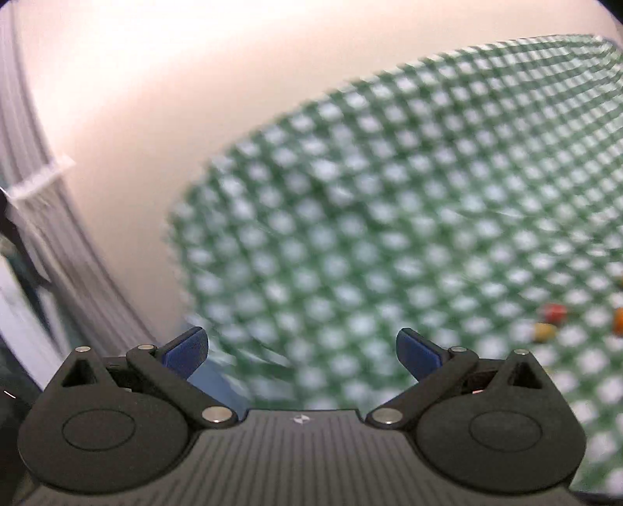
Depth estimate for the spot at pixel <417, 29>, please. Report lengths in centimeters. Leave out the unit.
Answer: 53.6
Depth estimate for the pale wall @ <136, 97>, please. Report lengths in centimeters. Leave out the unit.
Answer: 62.9
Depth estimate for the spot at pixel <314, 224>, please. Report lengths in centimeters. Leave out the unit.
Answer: 53.9
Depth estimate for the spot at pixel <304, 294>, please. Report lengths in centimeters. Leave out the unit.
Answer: 51.9
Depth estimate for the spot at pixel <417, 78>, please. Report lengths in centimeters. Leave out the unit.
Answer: 50.4
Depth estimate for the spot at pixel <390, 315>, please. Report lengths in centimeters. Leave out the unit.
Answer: 49.5
